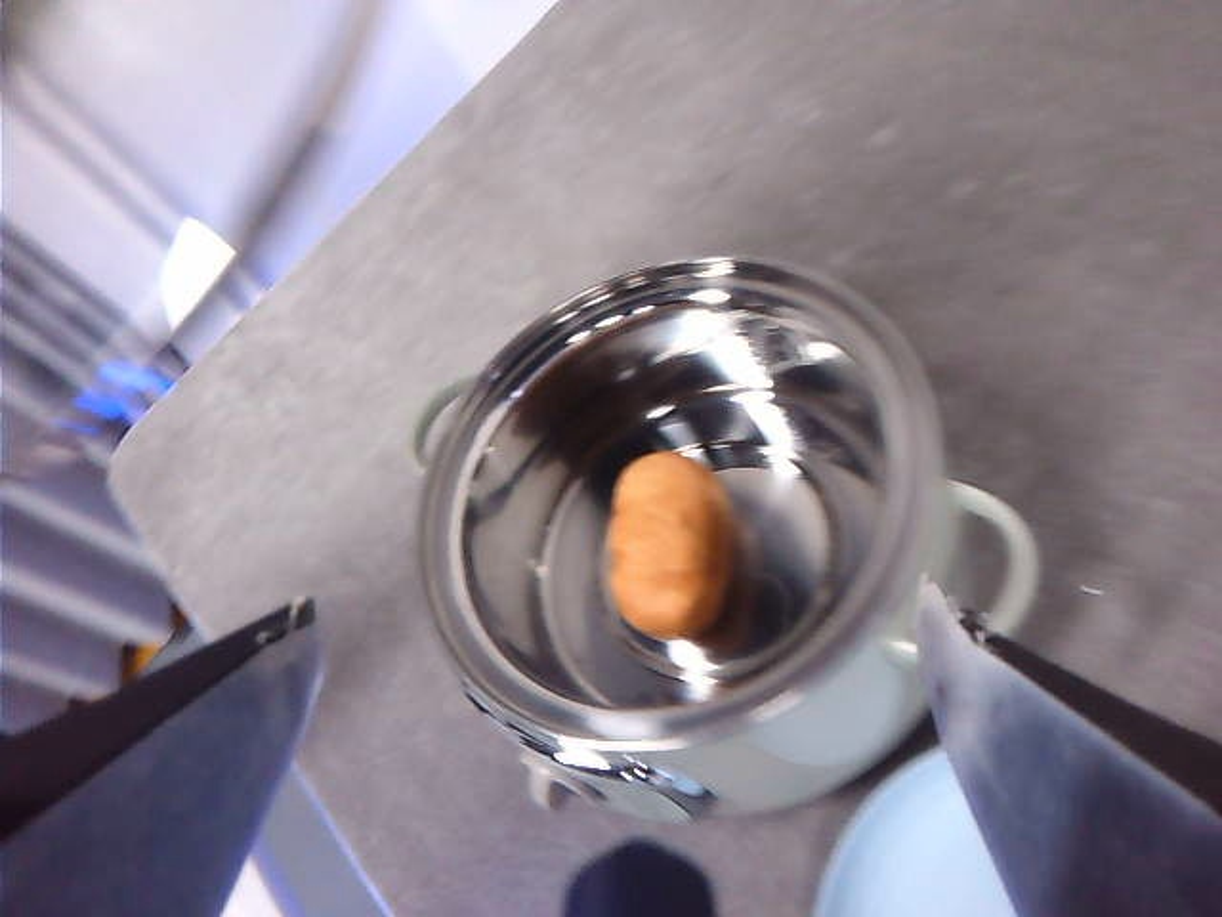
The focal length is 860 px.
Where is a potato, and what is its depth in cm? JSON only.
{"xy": [669, 545], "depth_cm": 38.5}
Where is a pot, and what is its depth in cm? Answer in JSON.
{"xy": [764, 747], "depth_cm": 32.7}
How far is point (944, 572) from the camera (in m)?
0.328
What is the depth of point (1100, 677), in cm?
39.3
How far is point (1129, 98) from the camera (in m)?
0.544
